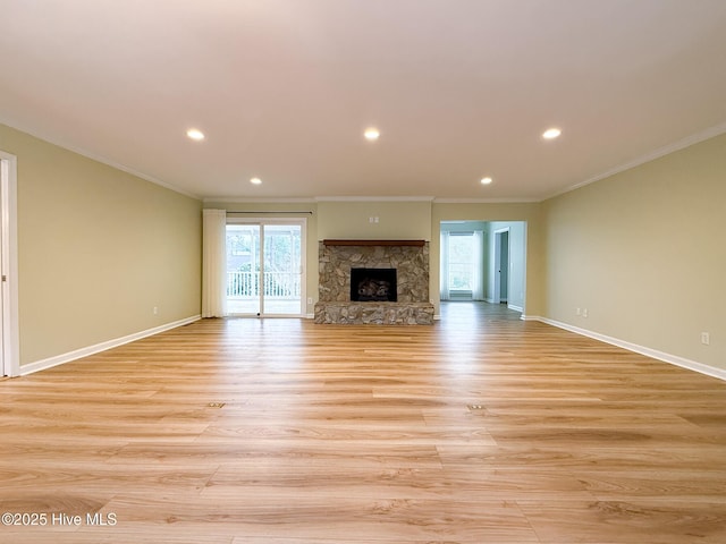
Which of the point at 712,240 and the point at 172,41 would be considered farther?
the point at 712,240

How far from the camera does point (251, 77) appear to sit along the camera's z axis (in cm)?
215

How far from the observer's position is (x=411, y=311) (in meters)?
5.69

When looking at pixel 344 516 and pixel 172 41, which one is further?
pixel 172 41

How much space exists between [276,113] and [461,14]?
1663mm

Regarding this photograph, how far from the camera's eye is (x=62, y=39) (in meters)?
1.77

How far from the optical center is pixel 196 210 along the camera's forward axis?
6066 mm

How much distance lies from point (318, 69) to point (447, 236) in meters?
7.90

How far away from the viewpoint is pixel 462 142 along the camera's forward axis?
3.29 metres

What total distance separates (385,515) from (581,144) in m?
3.90

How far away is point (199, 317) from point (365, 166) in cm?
450

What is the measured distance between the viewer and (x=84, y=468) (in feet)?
5.24

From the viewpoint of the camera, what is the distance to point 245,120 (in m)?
2.81

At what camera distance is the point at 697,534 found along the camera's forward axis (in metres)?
1.23

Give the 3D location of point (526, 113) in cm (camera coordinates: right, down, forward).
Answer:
(140, -135, 264)

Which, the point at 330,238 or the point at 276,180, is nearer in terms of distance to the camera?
the point at 276,180

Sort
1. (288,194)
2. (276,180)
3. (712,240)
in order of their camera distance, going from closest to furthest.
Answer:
(712,240) < (276,180) < (288,194)

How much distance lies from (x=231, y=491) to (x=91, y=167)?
13.5 ft

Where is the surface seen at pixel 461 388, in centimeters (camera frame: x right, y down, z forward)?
(86, 102, 270)

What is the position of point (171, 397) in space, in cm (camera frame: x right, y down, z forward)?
(-153, 100, 247)

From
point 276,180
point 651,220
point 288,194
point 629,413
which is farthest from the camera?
point 288,194

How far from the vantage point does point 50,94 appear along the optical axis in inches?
93.7

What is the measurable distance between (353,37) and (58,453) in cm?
287
